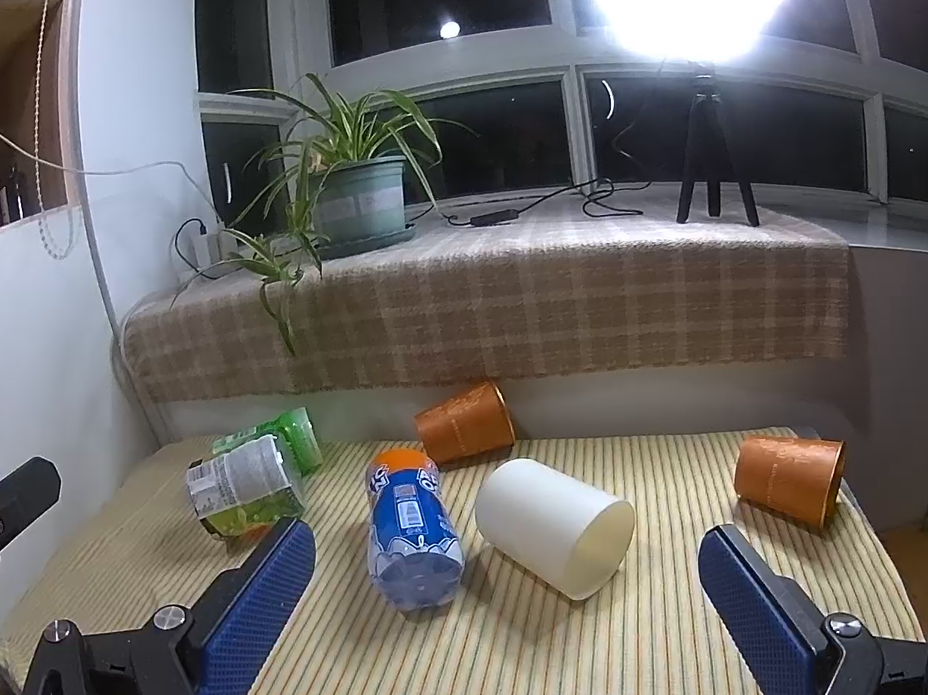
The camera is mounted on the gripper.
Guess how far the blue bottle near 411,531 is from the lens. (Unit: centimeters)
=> 28.2 centimeters
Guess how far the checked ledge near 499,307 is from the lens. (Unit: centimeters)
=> 44.1 centimeters
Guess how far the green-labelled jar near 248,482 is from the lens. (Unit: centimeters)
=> 34.8 centimeters
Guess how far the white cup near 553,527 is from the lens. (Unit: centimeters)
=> 27.3 centimeters
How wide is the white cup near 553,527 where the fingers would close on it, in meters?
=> 0.070 meters
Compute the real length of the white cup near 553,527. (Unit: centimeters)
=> 11.2 centimeters
